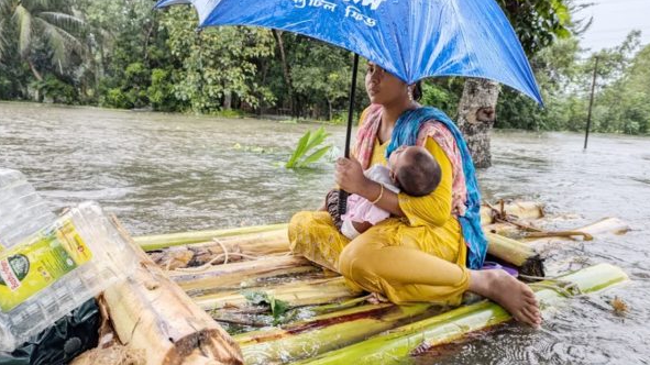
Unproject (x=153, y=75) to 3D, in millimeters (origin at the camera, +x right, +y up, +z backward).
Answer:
(-6731, 4206, -20396)

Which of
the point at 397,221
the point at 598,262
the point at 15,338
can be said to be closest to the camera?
the point at 15,338

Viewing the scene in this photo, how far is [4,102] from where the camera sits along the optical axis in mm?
20082

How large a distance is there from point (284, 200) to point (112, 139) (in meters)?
5.55

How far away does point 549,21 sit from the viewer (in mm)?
5486

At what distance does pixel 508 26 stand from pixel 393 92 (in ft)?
1.87

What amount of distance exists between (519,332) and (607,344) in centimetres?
41

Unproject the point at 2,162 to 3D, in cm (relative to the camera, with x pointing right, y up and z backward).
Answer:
(-388, 24, -626)

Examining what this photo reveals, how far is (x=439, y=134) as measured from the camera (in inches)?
88.7

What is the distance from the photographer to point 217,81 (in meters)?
19.1

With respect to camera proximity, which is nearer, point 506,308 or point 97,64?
point 506,308

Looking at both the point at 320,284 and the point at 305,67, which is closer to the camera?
the point at 320,284

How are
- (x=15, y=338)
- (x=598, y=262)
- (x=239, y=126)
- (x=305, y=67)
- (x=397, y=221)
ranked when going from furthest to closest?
1. (x=305, y=67)
2. (x=239, y=126)
3. (x=598, y=262)
4. (x=397, y=221)
5. (x=15, y=338)

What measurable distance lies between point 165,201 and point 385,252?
3.28 m

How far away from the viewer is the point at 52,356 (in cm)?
163

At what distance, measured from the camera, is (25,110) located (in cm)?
1591

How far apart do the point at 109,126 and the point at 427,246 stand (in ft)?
37.2

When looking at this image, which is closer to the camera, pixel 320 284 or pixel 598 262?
pixel 320 284

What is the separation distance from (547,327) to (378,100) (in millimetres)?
1381

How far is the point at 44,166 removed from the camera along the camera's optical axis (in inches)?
246

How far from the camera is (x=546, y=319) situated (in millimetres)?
2608

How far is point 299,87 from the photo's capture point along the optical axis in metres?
20.4

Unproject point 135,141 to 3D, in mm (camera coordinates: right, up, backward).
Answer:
(-3532, 770, -9707)
